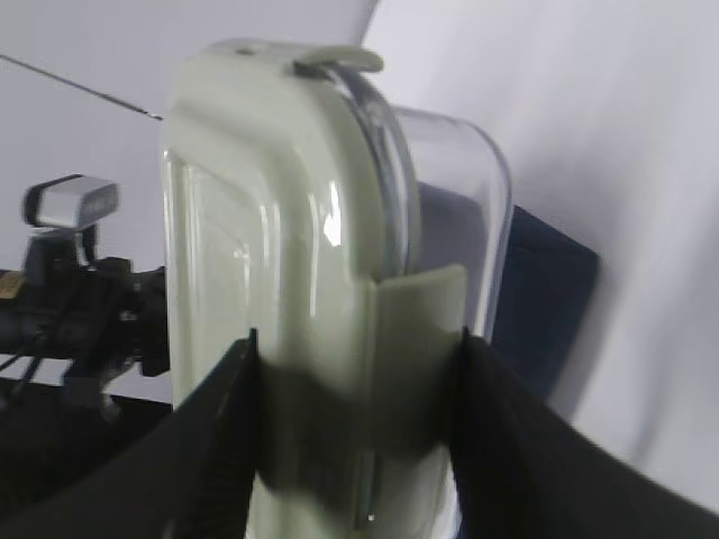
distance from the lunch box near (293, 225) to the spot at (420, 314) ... 3 centimeters
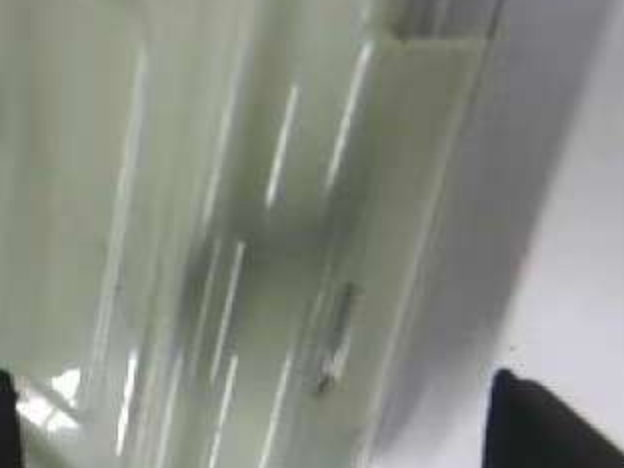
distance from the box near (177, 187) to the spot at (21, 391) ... 6 centimeters
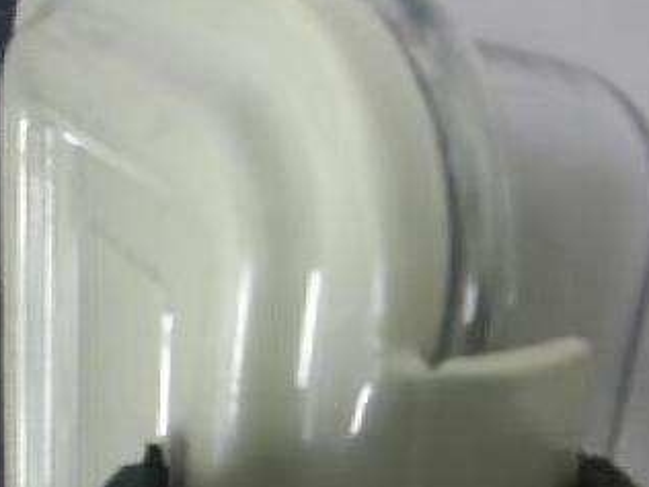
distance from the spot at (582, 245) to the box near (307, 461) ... 6 centimeters
